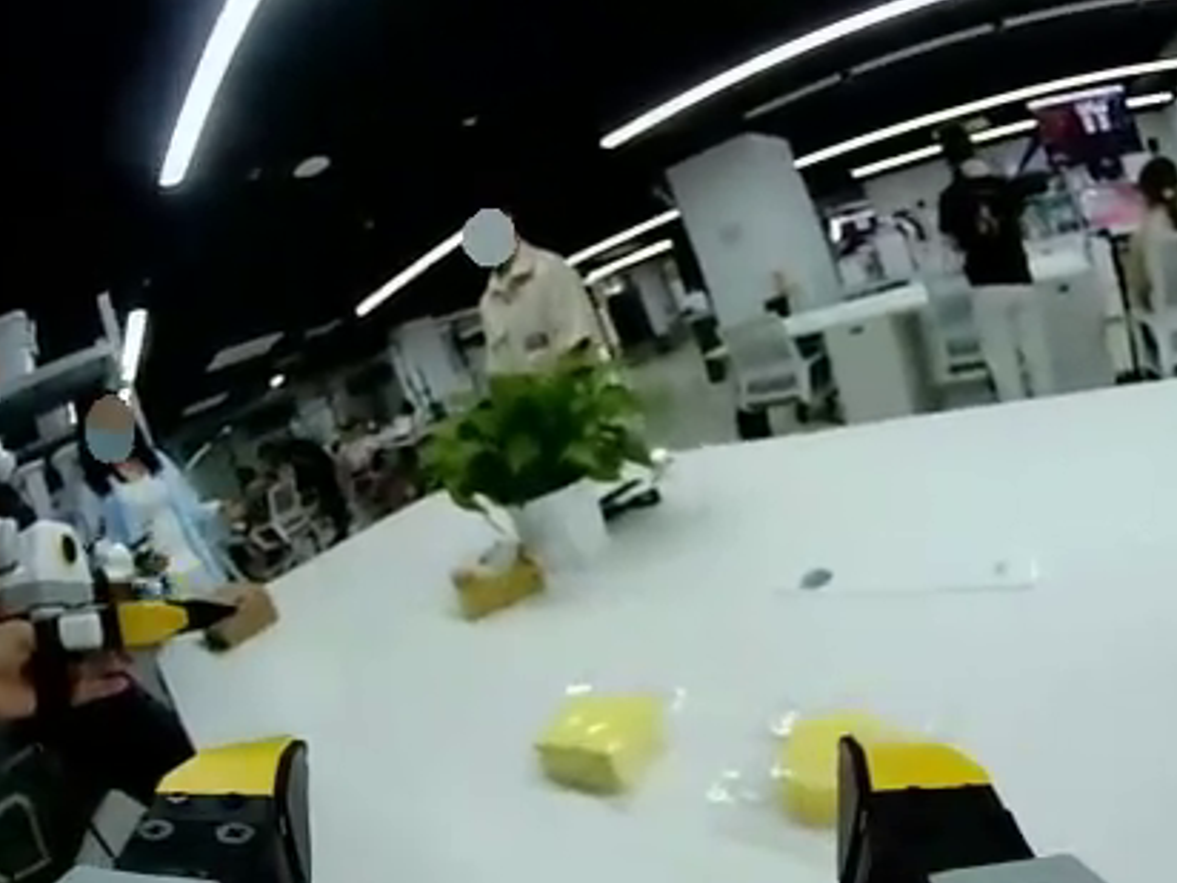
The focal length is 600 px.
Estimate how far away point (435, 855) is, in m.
0.42
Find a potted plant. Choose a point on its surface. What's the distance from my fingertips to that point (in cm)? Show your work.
Where the fingertips would meet: at (621, 727), depth ≈ 12.8 cm
Potted plant: at (529, 450), depth ≈ 86.4 cm
Forward = object depth − fingertip depth = 86.4 − 12.8 = 73.6 cm
Right of the fingertips ≈ -7.1 cm
Down from the fingertips ≈ -10.0 cm
Distance = √(forward² + right² + down²) = √(73.6² + (-7.1)² + (-10.0)²) = 74.6 cm
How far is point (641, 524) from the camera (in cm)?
106.4
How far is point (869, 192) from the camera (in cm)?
518.5
